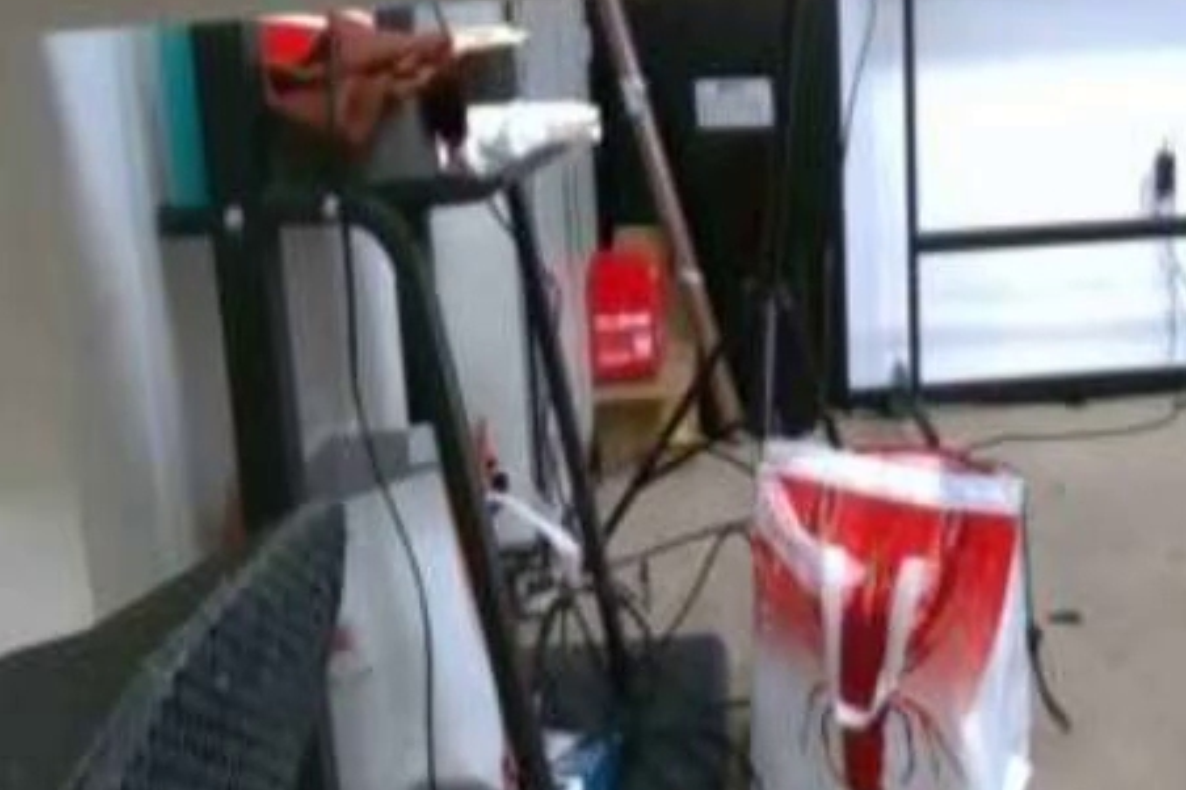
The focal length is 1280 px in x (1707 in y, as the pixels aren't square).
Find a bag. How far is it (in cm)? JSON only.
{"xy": [885, 618], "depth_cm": 131.8}
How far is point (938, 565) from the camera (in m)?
1.30
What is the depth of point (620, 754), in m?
1.39
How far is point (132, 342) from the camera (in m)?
0.95
